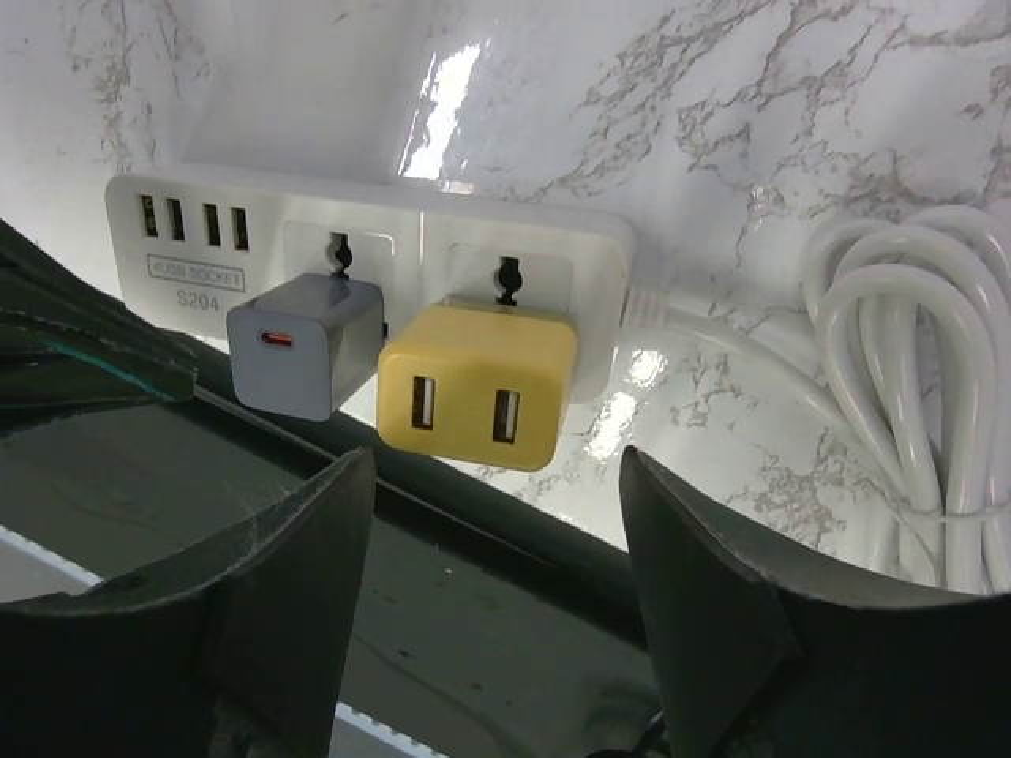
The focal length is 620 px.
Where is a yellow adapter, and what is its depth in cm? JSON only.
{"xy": [476, 378], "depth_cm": 12.8}
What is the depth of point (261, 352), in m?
0.153
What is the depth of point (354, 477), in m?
0.131
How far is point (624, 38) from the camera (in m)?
0.163
